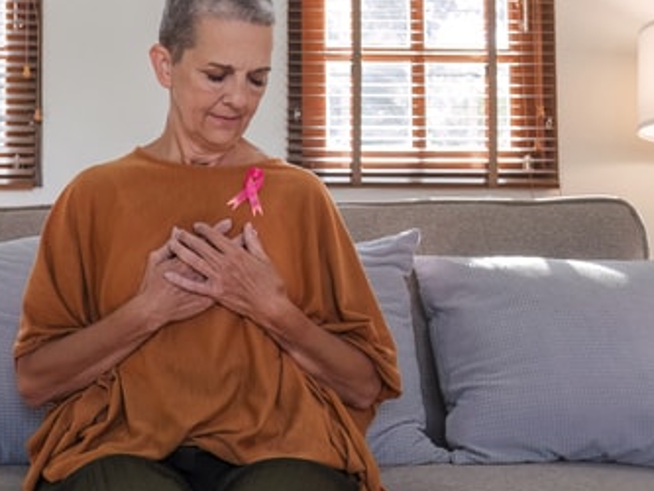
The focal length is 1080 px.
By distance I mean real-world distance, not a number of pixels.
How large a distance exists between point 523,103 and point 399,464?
217 centimetres

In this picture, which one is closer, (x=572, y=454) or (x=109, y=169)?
(x=109, y=169)

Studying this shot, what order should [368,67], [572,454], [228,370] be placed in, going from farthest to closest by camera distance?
1. [368,67]
2. [572,454]
3. [228,370]

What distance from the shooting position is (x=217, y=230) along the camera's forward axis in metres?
1.48

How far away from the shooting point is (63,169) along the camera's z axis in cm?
355

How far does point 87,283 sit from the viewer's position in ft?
4.97

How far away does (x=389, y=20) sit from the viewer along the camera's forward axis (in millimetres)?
3757

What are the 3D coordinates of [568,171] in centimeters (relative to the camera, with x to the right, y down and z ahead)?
(80, -25, 379)

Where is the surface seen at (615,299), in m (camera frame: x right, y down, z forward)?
(0.50, 0.10, 1.98)

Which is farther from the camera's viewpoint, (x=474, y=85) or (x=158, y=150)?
(x=474, y=85)

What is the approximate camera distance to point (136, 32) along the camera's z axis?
3607 mm

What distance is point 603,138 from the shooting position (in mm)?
3816

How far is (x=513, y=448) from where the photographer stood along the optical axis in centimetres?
186

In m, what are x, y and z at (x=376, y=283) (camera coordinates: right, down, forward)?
(0.09, 0.07, 1.96)

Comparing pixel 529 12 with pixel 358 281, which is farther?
pixel 529 12

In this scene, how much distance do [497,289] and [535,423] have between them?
0.83ft

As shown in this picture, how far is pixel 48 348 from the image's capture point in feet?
4.76

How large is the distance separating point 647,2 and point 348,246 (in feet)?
8.63

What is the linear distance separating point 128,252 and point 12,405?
0.44 meters

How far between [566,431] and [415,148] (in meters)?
1.98

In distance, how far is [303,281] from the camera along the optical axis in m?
1.54

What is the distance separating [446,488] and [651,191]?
2.41m

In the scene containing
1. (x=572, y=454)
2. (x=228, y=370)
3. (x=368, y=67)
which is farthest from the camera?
(x=368, y=67)
